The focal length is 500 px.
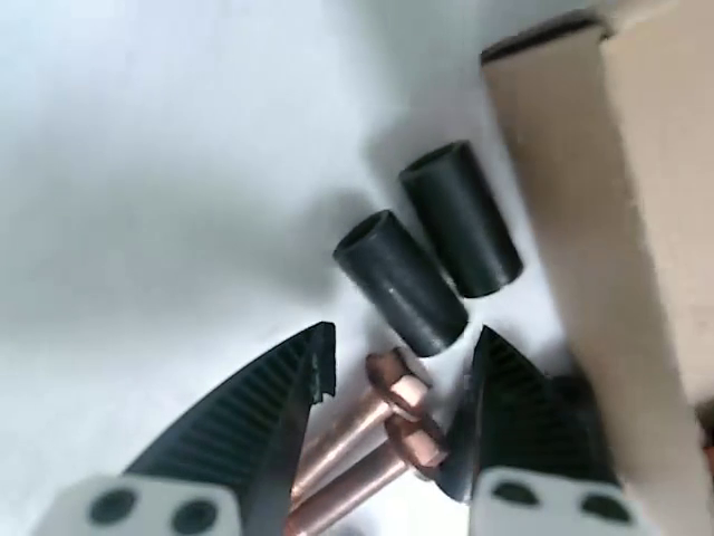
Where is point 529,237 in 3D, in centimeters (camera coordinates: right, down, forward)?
(4.4, -0.8, 13.8)

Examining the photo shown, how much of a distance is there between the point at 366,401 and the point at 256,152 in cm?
7.2

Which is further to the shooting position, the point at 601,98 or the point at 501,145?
the point at 501,145

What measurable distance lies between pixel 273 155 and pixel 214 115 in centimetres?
1.5

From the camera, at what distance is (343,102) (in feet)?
0.378

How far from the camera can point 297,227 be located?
0.407 ft

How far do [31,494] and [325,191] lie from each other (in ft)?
0.383

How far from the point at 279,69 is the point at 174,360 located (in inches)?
3.03

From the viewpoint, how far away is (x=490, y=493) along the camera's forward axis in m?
0.077

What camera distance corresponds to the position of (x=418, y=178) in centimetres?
11.6

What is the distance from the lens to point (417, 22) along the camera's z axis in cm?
11.4

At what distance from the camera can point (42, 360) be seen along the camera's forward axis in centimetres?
12.8

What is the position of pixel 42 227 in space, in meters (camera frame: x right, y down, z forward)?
(-0.075, -0.010, 0.117)

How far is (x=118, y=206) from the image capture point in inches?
4.61

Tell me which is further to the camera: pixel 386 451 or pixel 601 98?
pixel 386 451

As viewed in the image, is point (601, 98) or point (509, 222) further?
point (509, 222)

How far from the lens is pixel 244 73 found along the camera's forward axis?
0.111 metres

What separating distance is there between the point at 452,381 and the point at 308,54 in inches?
3.77

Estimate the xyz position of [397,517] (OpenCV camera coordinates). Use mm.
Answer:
(10, 77, 155)

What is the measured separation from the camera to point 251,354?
132 mm

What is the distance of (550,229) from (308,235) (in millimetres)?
61
